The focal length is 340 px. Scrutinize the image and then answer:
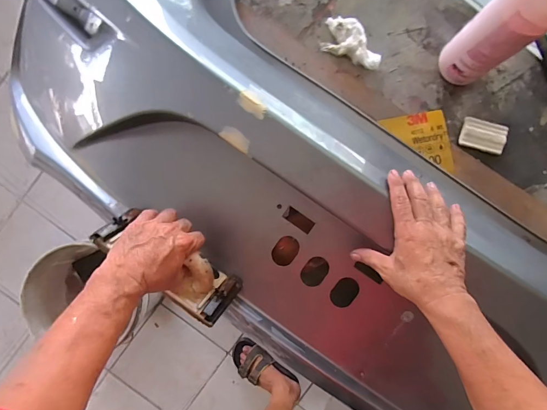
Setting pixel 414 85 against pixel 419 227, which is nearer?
pixel 419 227

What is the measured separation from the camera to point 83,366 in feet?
1.062

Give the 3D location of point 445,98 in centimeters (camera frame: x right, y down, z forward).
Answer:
(29.9, -18.3, 59.1)

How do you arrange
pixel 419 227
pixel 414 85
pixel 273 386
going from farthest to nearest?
pixel 273 386
pixel 414 85
pixel 419 227

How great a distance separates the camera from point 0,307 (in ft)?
3.975

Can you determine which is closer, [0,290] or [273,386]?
[273,386]

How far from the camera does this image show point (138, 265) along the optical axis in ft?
1.352

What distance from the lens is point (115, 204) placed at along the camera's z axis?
1.955 ft

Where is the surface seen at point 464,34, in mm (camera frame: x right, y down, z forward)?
(289, -257, 516)

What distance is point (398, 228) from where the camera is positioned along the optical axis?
0.423 metres

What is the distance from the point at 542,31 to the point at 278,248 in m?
0.447

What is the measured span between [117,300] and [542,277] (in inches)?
22.25

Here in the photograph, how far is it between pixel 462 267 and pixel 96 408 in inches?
50.27

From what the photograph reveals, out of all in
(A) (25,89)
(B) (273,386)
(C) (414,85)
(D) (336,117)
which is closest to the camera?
(D) (336,117)

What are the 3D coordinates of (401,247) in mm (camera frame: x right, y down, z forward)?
(158, 53, 415)

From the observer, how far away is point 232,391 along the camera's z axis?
3.833 ft

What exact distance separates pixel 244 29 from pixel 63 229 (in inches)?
40.62

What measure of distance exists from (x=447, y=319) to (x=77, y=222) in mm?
1260

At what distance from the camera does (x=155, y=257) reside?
430 mm

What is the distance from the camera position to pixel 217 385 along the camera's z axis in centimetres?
116.8

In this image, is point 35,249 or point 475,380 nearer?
point 475,380

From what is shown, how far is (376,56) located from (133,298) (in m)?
0.528

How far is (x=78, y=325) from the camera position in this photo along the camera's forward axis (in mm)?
347
